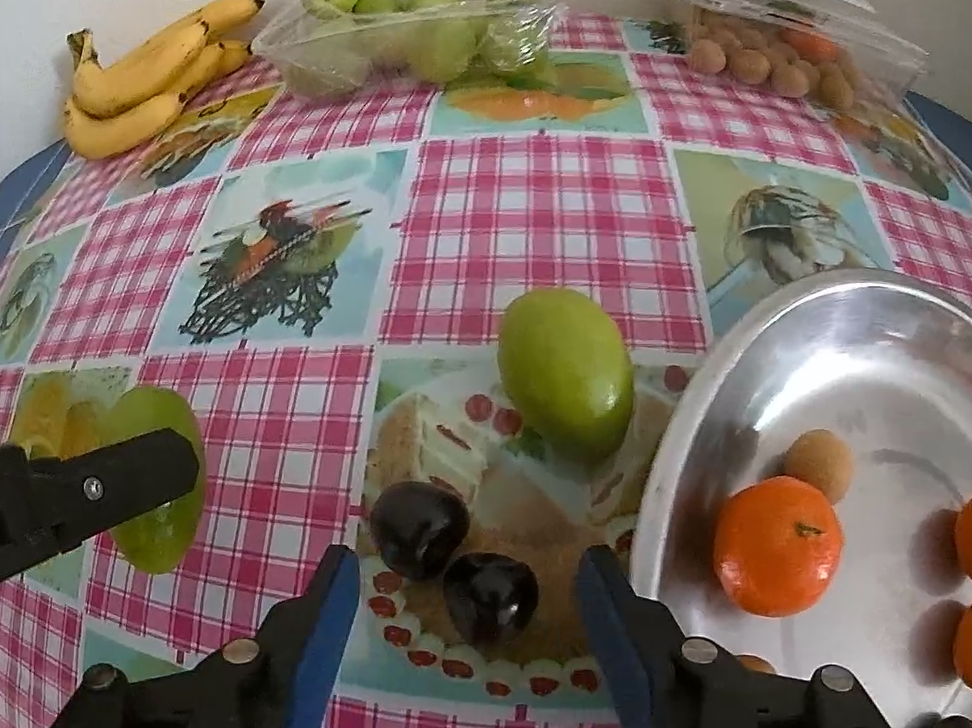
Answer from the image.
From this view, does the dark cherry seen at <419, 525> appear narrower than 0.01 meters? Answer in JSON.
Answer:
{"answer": false}
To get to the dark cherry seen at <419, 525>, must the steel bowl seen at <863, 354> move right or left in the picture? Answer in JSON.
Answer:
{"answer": "left"}
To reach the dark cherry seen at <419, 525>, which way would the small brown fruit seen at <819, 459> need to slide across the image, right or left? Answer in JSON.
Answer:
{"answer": "left"}
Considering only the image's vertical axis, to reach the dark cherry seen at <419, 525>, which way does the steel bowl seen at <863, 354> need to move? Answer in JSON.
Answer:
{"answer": "down"}
